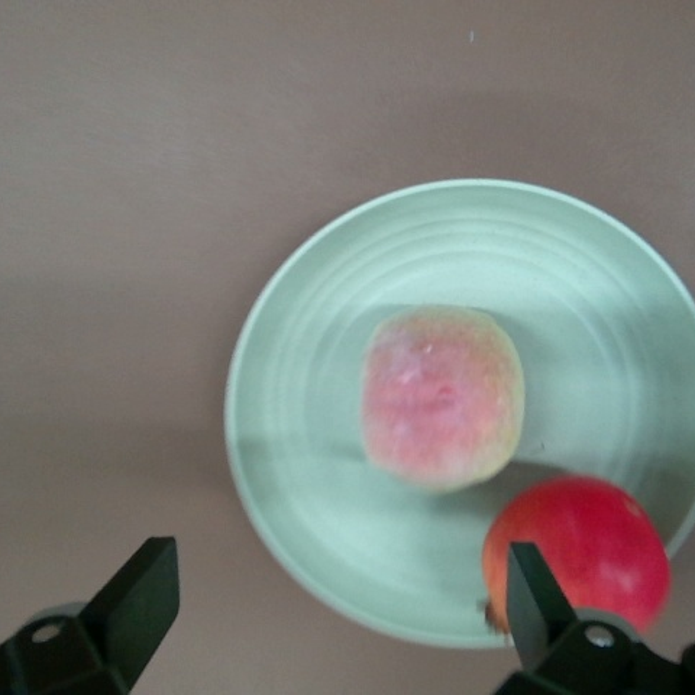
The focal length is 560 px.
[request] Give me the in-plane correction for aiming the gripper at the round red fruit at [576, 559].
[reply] Right by 0.085 metres, down by 0.027 metres.
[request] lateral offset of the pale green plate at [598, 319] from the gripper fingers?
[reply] Right by 0.112 metres.
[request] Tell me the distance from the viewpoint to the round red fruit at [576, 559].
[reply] 0.214 metres.
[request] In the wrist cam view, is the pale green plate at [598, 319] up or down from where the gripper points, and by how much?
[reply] Up by 0.062 metres.
